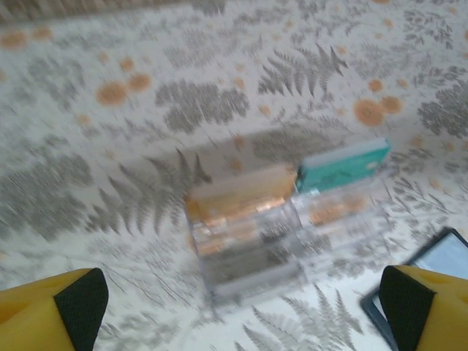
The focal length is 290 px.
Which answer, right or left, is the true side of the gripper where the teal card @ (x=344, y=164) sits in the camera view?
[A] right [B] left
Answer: [A]
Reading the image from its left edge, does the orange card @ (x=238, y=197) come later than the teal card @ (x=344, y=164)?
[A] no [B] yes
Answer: [A]
